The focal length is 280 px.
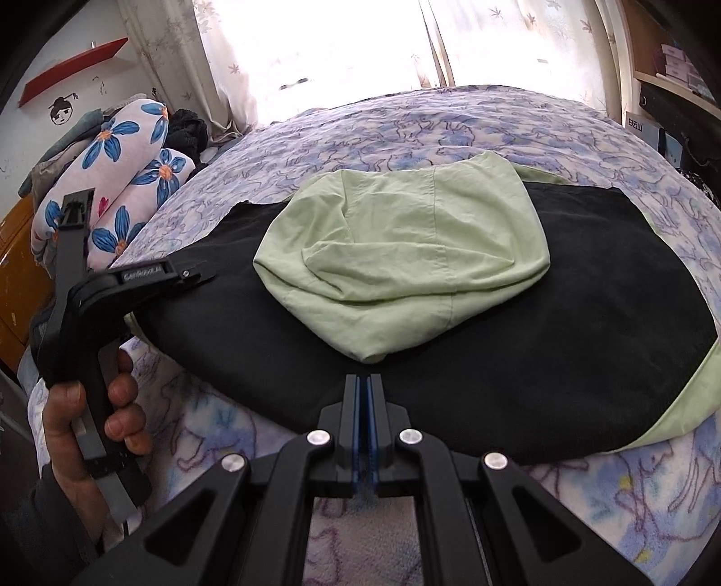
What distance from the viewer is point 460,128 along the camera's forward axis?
0.425m

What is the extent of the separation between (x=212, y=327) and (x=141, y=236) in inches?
26.82

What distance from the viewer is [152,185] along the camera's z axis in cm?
63.3

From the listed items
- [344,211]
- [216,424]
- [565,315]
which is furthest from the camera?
[344,211]

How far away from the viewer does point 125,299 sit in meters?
0.132

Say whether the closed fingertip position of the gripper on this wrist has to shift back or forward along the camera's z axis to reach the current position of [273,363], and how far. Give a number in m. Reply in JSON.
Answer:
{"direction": "forward", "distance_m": 0.035}

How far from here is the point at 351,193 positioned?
28.5 cm

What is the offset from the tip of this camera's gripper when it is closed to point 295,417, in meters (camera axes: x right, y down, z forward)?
(-0.038, 0.023, 0.013)

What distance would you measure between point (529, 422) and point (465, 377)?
1.73 inches

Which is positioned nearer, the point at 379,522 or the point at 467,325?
the point at 379,522

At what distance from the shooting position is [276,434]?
0.495 feet

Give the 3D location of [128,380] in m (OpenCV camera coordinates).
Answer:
(-0.151, 0.046, 0.127)

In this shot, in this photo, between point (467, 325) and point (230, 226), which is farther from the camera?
point (230, 226)

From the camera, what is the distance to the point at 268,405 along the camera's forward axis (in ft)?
0.490

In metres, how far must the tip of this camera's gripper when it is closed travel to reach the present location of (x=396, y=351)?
0.032

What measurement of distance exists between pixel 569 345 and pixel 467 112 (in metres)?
0.616

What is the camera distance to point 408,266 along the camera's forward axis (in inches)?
6.48

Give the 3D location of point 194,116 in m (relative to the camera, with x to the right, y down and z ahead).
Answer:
(-0.737, -0.854, 0.824)

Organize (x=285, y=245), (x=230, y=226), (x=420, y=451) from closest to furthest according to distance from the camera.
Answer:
(x=420, y=451)
(x=285, y=245)
(x=230, y=226)

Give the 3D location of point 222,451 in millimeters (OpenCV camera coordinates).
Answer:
(-91, 93, 147)

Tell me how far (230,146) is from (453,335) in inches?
52.43

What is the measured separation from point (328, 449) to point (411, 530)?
0.076m

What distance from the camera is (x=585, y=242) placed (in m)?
0.171

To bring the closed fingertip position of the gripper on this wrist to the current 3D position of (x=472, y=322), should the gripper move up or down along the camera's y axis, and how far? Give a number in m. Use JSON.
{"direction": "up", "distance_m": 0.029}

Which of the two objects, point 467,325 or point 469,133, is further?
point 469,133

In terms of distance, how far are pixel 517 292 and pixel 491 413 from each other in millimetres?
74

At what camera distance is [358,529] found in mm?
104
